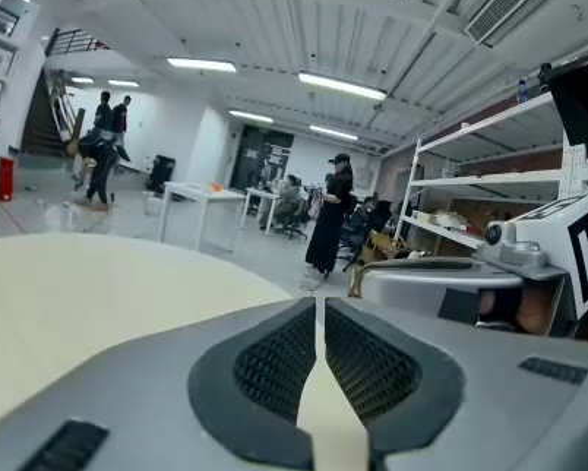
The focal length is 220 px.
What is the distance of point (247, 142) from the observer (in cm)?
454.4

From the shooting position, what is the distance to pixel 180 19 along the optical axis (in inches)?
80.20

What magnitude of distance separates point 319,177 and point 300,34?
2.884 metres

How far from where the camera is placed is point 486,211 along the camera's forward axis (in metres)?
1.751

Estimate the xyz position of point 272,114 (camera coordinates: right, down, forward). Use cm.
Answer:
(-51.3, -260.8, 434.7)

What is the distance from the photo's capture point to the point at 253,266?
2751 mm

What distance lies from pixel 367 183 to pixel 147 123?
5.534 m

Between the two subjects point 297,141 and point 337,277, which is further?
point 297,141

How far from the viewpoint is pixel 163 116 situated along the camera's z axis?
4.455 metres

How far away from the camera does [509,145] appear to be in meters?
1.281

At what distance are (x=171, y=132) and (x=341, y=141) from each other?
398.3 centimetres

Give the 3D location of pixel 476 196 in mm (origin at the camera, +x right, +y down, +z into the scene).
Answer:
(1929, -337, 1871)

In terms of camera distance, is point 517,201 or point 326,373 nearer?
point 326,373

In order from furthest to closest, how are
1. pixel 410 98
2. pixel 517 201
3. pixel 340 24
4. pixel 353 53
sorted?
pixel 410 98 → pixel 353 53 → pixel 340 24 → pixel 517 201

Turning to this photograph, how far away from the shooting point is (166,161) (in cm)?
475.6

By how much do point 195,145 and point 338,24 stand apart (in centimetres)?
400.1

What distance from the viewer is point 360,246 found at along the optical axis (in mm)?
3212

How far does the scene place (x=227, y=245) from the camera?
327.1 centimetres

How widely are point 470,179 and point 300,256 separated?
2663mm

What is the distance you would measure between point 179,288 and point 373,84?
3.660 metres

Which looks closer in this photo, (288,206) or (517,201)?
(517,201)

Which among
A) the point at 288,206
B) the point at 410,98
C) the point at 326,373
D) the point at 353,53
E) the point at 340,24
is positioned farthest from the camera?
the point at 288,206

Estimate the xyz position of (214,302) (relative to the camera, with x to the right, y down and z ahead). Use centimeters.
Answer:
(-22.3, 19.0, 61.8)
